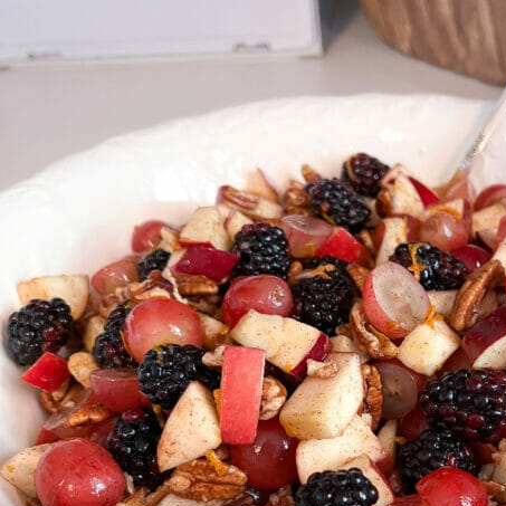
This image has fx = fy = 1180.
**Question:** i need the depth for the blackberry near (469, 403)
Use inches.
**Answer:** 10.6

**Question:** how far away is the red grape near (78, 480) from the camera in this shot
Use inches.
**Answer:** 10.4

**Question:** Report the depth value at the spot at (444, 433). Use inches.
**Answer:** 10.8

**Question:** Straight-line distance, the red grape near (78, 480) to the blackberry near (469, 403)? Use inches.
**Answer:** 3.6

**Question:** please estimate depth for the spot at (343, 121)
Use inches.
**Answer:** 14.6

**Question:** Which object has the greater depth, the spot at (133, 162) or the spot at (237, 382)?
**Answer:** spot at (133, 162)

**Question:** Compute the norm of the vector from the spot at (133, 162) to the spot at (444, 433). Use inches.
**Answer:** 5.6

